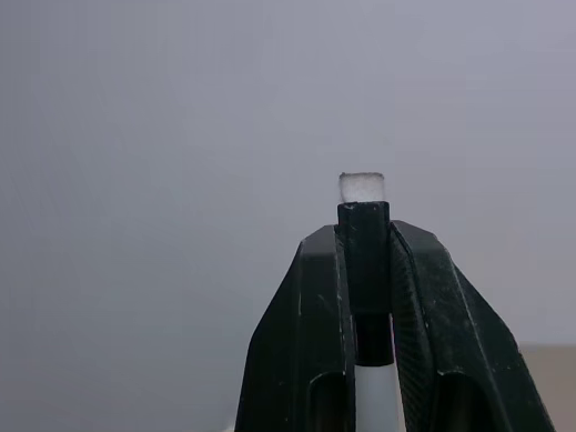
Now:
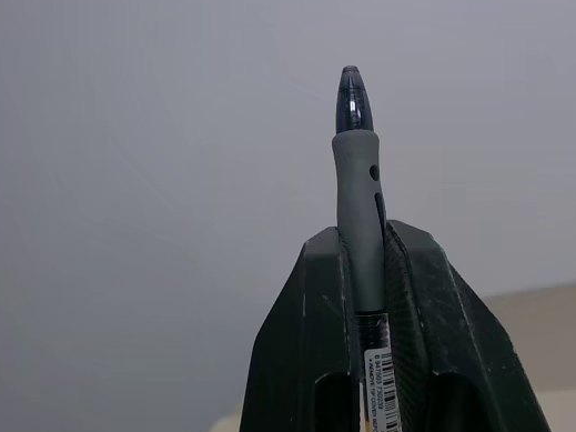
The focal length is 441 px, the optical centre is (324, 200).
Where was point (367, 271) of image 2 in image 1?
moved
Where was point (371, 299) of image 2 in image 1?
moved
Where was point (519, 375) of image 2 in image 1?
on the gripper
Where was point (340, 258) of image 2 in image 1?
on the gripper
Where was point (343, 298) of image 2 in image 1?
on the gripper
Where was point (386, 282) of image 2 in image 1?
on the gripper
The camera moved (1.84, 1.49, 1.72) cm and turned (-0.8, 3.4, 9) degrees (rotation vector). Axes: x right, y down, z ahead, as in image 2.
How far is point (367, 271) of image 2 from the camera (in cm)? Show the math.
Match in image 1: it moved, so can't triangulate
Estimated depth ≈ 9.0 cm
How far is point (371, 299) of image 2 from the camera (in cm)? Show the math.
Match in image 1: it moved, so can't triangulate
Estimated depth ≈ 8.8 cm
